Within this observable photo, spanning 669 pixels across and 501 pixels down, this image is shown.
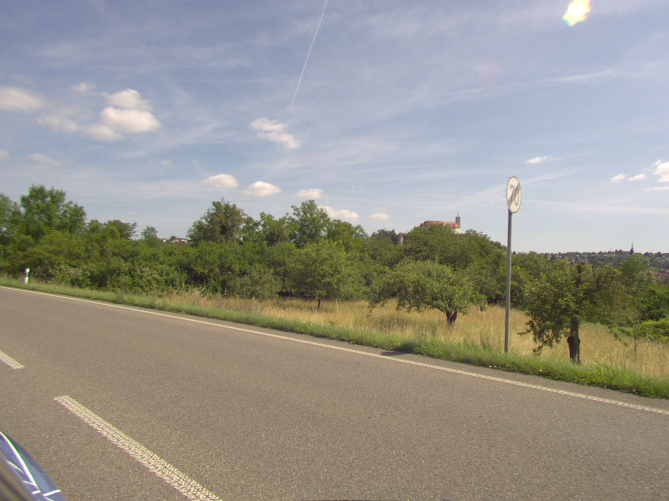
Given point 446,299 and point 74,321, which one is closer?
point 74,321

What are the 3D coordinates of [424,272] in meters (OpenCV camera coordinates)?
(4.76, 1.14, 21.75)

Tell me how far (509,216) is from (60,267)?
35674 mm

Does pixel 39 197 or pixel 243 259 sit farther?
pixel 39 197

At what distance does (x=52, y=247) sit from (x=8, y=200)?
35.1 meters

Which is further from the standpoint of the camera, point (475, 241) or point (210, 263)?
point (475, 241)

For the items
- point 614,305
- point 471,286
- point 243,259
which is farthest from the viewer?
point 243,259

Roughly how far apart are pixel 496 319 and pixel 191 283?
26636 millimetres

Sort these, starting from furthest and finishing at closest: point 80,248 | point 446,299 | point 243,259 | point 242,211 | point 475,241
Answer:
point 475,241 > point 242,211 > point 243,259 > point 80,248 > point 446,299

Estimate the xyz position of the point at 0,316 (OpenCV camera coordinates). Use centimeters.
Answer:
(-867, 167, 1116)

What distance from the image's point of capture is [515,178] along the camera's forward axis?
263 inches

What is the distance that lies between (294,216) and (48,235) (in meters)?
29.3

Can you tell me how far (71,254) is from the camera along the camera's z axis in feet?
126

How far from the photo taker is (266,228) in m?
50.7

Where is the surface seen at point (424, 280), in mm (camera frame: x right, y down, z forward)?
(4149, 1358, 19081)

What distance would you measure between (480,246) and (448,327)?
49.3m

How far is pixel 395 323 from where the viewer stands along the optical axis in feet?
79.9

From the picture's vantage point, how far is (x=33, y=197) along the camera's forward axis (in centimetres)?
4802

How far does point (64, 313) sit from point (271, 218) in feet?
132

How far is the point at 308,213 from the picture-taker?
182ft

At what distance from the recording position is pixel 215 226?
43.9m

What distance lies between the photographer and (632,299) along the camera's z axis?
10738mm

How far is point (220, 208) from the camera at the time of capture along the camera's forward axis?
4476cm
